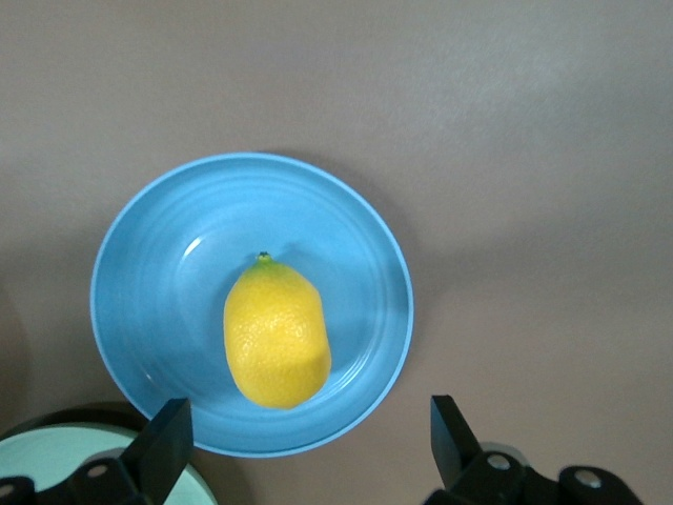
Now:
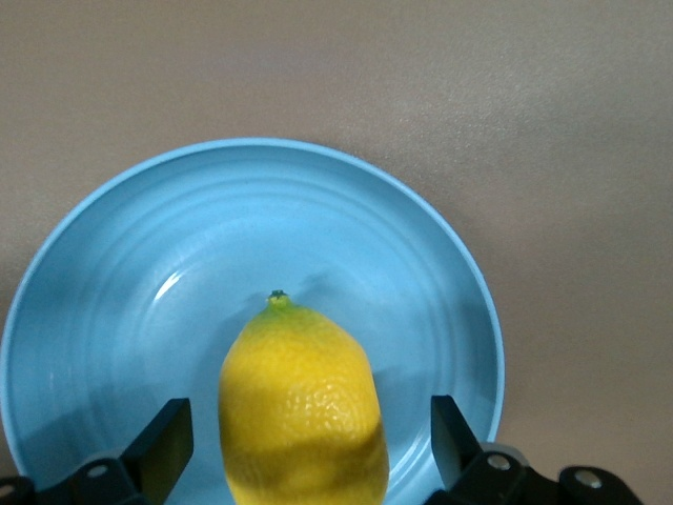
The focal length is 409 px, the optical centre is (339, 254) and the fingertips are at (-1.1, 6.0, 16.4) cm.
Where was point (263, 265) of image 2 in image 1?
[256, 234]
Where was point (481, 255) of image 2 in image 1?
[406, 233]
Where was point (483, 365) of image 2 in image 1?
[401, 308]
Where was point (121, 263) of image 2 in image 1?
[162, 231]
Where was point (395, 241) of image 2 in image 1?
[346, 222]
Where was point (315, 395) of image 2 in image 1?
[280, 314]
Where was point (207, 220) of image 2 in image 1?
[219, 203]
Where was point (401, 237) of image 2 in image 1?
[349, 219]
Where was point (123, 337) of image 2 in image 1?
[163, 279]
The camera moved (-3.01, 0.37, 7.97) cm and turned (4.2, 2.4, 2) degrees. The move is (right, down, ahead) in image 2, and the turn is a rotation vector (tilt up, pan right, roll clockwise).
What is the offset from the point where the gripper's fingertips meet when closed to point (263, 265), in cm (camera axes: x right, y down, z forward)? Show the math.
Same point in image 1: (256, 234)
Lens distortion: small
Corrected for the turn = (256, 234) rotated by (-4.2, -2.4, -2) degrees = (238, 267)
Disparity in x = 238 - 263 = -25 px
Pixels from centre = 238 - 339 = -101 px
Depth = (focal length * move right - pixels from centre * move ahead) / disparity = (409 * (-3.01) - (-101) * 7.97) / (-25) = (-1231.09 - (-804.97)) / (-25) = -426.12 / (-25) = 17.0 cm
Right of the camera = (x - centre x) * depth / focal length = (263 - 339) * 17.0 / 409 = -3.2 cm
Down from the camera = (y - centre y) * depth / focal length = (265 - 254) * 17.0 / 409 = 0.5 cm
From the fingertips = (right, down, depth) - fingertips = (-3.2, 0.5, 17.0) - (-1.1, 6.0, 16.4) = (-2.1, -5.5, 0.6) cm
If I closed now, would that point be between the fingertips? no
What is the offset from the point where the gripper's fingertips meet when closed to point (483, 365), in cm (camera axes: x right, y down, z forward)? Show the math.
Same point in image 1: (401, 308)
Lens distortion: small
Corrected for the turn = (401, 308) rotated by (-4.2, -2.4, -2) degrees = (387, 337)
Disparity in x = 387 - 483 = -96 px
Pixels from centre = 387 - 339 = 48 px
Depth = (focal length * move right - pixels from centre * move ahead) / disparity = (409 * (-3.01) - 48 * 7.97) / (-96) = (-1231.09 - 382.56) / (-96) = -1613.65 / (-96) = 16.8 cm
Right of the camera = (x - centre x) * depth / focal length = (483 - 339) * 16.8 / 409 = 5.9 cm
Down from the camera = (y - centre y) * depth / focal length = (365 - 254) * 16.8 / 409 = 4.6 cm
From the fingertips = (right, down, depth) - fingertips = (5.9, 4.6, 16.8) - (-1.1, 6.0, 16.4) = (7.0, -1.4, 0.4) cm
If I closed now, would that point be between the fingertips? no
